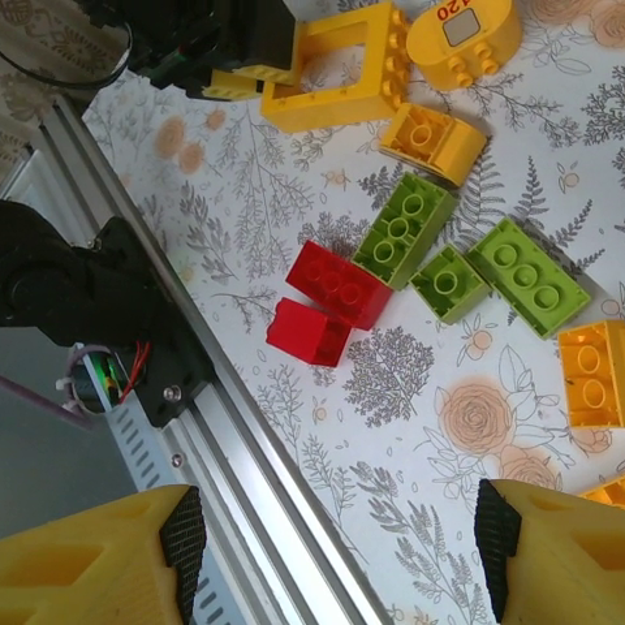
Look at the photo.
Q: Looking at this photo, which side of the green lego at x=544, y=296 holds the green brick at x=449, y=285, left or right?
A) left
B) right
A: A
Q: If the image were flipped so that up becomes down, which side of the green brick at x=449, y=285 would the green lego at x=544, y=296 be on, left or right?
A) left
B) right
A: B
